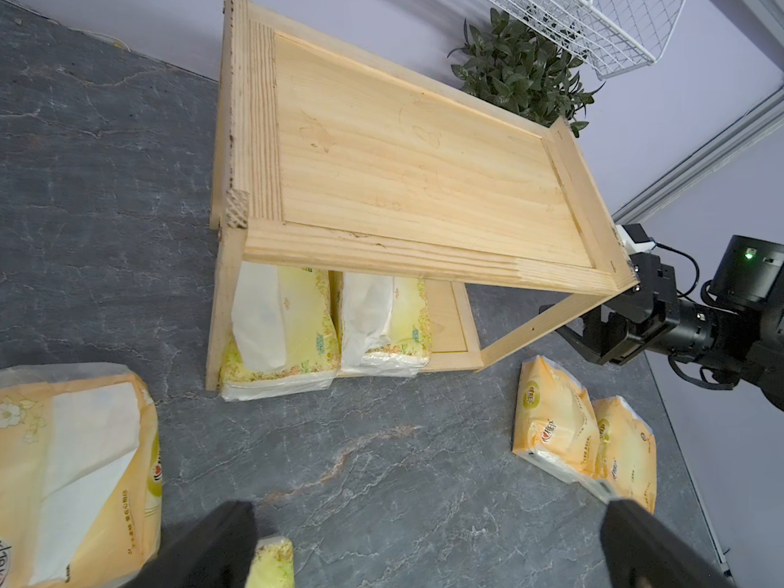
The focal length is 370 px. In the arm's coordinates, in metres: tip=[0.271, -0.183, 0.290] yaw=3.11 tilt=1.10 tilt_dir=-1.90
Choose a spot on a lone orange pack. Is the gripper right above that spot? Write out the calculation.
Lone orange pack: at (40, 499)
Where the gripper would land: (260, 540)
Offset right in the image ≈ -0.133 m
Offset up in the image ≈ 0.020 m
Image right, in the arm's axes = (cos(yaw), sin(yaw)) = (cos(3.11), sin(3.11)) = (-1.000, 0.032)
Image up, in the arm's axes = (-sin(yaw), cos(yaw)) = (-0.032, -1.000)
Move = offset right × image right + offset up × image up = -0.133 × (-1.000, 0.032) + 0.020 × (-0.032, -1.000) = (0.132, -0.024) m
Target = tip + move = (0.271, -0.183) + (0.132, -0.024) = (0.403, -0.207) m
Length of the move = √(0.132² + (-0.024)²) = 0.134 m
Lined up (within 0.02 m)? 0.134 ≥ 0.02, so no
